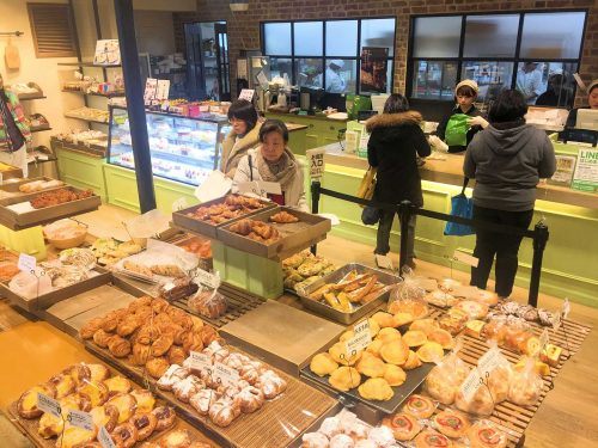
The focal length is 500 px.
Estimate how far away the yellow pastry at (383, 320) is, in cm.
241.3
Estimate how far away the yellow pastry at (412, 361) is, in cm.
210.0
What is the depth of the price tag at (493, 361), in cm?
198.8
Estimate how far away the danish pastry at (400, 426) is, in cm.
183.1
